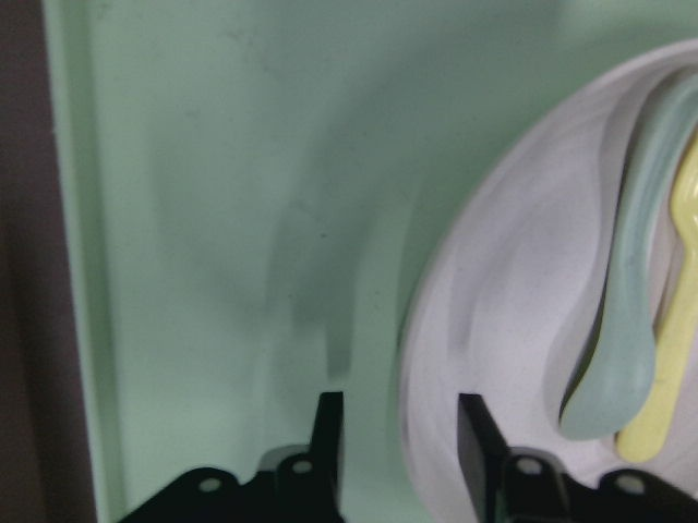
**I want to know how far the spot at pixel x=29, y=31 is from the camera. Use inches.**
4.8 inches.

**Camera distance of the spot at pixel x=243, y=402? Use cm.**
17.5 centimeters.

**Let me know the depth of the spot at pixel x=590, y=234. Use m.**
0.192 meters.

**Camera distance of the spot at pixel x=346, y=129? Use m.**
0.154 meters.

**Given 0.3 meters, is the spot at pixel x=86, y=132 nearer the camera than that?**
Yes.

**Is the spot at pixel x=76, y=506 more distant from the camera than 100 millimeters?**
Yes.

